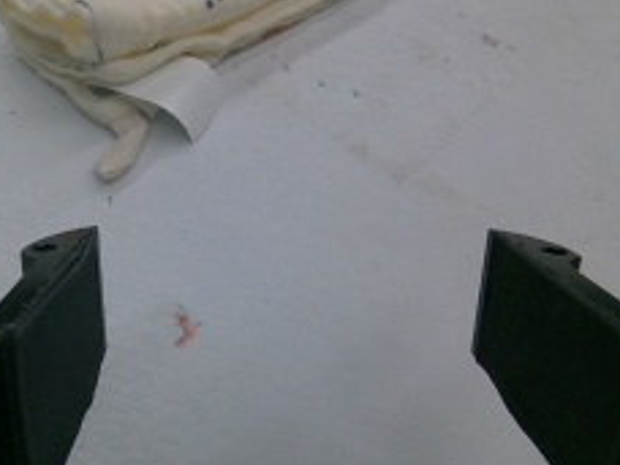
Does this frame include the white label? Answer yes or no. Yes
